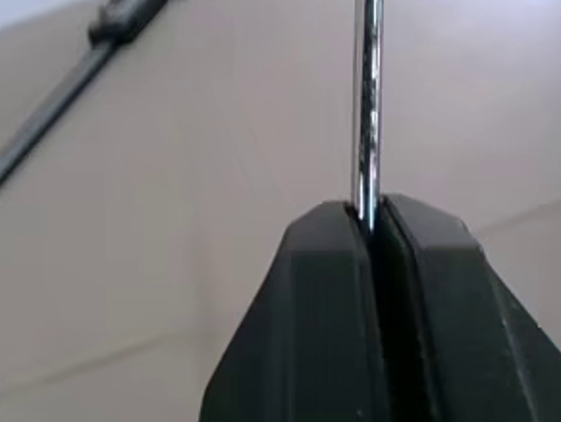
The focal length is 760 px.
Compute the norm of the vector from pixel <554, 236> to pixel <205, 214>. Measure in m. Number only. 0.128
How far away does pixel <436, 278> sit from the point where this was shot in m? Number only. 0.072
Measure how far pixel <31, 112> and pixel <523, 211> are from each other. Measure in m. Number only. 0.285
